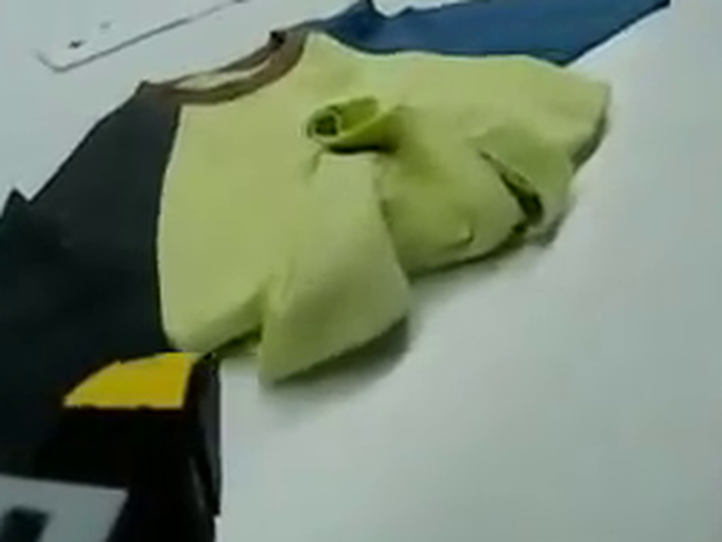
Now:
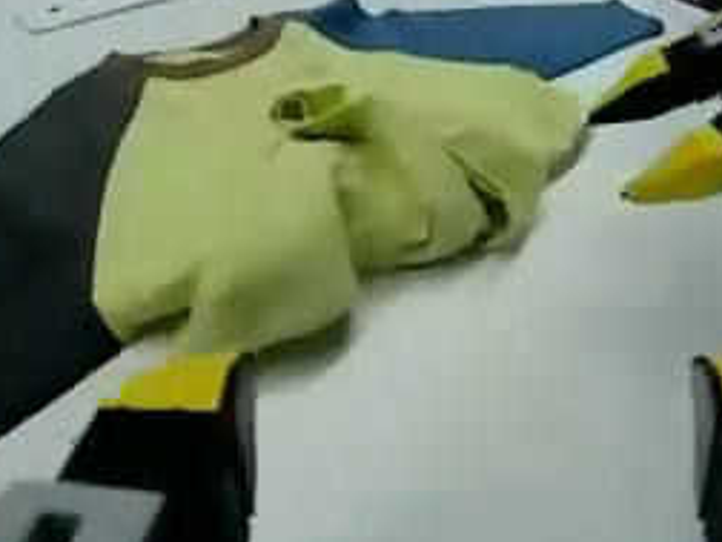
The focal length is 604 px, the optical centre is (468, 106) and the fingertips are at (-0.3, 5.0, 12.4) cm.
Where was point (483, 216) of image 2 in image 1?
[518, 210]
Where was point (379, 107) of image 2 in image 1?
[409, 114]
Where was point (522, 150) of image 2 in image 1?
[547, 141]
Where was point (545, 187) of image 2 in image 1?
[573, 174]
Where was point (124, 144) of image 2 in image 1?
[169, 175]
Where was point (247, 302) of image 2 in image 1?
[311, 317]
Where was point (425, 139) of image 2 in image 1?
[456, 140]
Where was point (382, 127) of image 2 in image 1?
[414, 133]
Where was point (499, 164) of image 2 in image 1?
[527, 157]
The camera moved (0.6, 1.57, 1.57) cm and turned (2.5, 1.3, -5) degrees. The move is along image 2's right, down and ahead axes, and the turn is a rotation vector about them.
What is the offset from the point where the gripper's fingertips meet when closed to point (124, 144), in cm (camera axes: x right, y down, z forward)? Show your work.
Same point in image 1: (169, 175)
Lens distortion: noticeable, but triangulation still works here
With the camera's turn undone = (169, 175) rotated by (-2.5, -1.3, 5) degrees = (144, 175)
Shift in y = 175 − 144 = 31 px
Pixels from centre = 175 − 106 = 69 px
Depth = (focal length × move down − pixels from centre × move ahead) / shift = (604 × 1.57 − 69 × 1.57) / 31 = (948.28 − 108.33) / 31 = 839.95 / 31 = 27.1 cm
Right of the camera ≈ -17.5 cm
Down from the camera ≈ 2.0 cm
From the fingertips = (right, down, depth) − fingertips = (-17.5, 2.0, 27.1) − (-0.3, 5.0, 12.4) = (-17.2, -3.0, 14.7) cm
Between the fingers? no
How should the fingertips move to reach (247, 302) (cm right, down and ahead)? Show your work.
Same point in image 1: (311, 317)
Lens distortion: noticeable, but triangulation still works here
With the camera's turn undone = (311, 317) rotated by (-2.5, -1.3, 5) degrees = (274, 333)
Shift in y = 333 − 302 = 31 px
Pixels from centre = 333 − 106 = 227 px
Depth = (focal length × move down − pixels from centre × move ahead) / shift = (604 × 1.57 − 227 × 1.57) / 31 = (948.28 − 356.39) / 31 = 591.89 / 31 = 19.1 cm
Right of the camera ≈ -7.6 cm
Down from the camera ≈ 6.8 cm
From the fingertips = (right, down, depth) − fingertips = (-7.6, 6.8, 19.1) − (-0.3, 5.0, 12.4) = (-7.3, 1.8, 6.7) cm
Between the fingers? no
